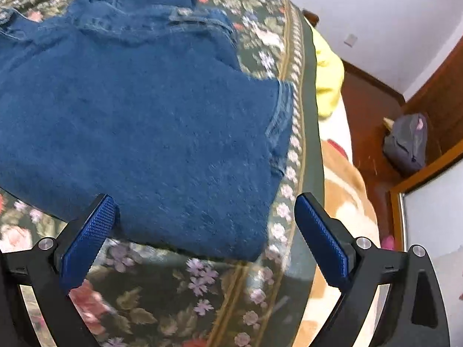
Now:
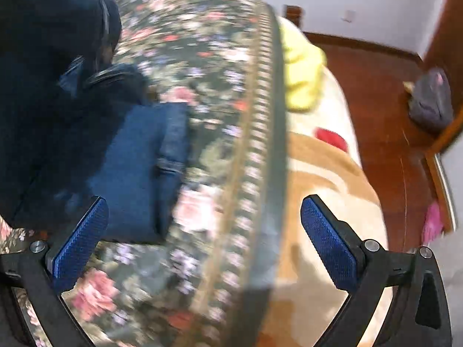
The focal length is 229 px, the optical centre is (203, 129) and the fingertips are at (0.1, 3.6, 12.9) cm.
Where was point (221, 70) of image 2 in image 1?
[256, 49]
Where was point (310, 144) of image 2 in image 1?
[333, 154]
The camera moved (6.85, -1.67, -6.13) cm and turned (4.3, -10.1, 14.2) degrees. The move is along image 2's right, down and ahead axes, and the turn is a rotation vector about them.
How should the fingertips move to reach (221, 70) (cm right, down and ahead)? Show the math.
In image 1: (256, 49)
Lens distortion: small
Without the rotation = (256, 49) rotated by (-4.3, 10.1, -14.2) degrees = (278, 48)
Parallax in x = 278 - 221 = 57 px
Pixels from centre = 278 - 203 = 75 px
Depth = (focal length * move right - pixels from centre * move ahead) / parallax = (229 * 6.85 - 75 * (-6.13)) / 57 = (1568.65 - (-459.75)) / 57 = 2028.4 / 57 = 35.6 cm
Right of the camera ≈ 2.8 cm
Down from the camera ≈ -9.4 cm
Offset = (right, down, depth) - fingertips = (2.8, -9.4, 35.6) - (0.1, 3.6, 12.9) = (2.7, -13.0, 22.7) cm
Between the fingers? no
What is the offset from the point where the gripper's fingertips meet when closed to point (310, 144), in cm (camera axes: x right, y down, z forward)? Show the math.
In image 1: (333, 154)
Lens distortion: too large to triangulate
Depth ≈ 28.6 cm
Right of the camera ≈ 14.5 cm
Down from the camera ≈ 2.0 cm
Offset = (right, down, depth) - fingertips = (14.5, 2.0, 28.6) - (0.1, 3.6, 12.9) = (14.4, -1.6, 15.7) cm
Between the fingers? no
